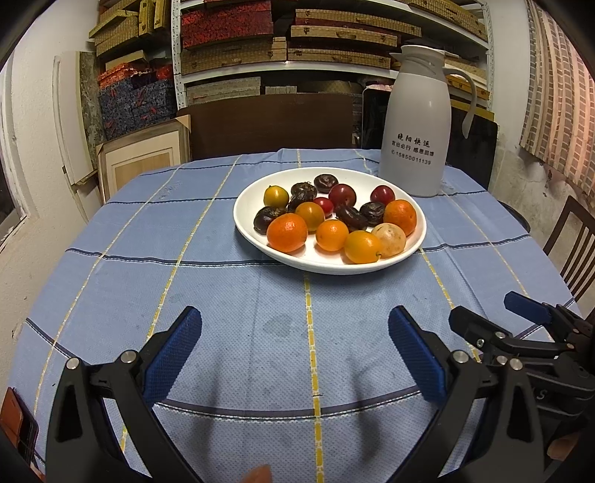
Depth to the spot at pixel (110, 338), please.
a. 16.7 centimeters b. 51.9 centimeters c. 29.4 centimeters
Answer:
a
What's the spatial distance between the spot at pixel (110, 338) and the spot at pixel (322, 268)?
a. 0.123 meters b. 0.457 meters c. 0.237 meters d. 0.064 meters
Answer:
c
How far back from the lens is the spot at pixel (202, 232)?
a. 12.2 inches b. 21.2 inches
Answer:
a
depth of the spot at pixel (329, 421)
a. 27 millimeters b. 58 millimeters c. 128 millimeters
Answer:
c
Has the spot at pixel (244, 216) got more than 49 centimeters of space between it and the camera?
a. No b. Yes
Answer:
a
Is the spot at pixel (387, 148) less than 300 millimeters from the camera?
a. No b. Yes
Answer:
a
